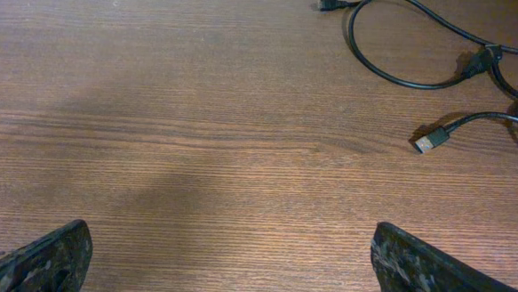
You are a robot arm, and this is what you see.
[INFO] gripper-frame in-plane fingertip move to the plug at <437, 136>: 7.6 in right, then 1.8 in down
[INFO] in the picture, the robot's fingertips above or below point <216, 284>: above
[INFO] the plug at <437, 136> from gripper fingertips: 10.3 in
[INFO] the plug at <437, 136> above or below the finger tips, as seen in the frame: above
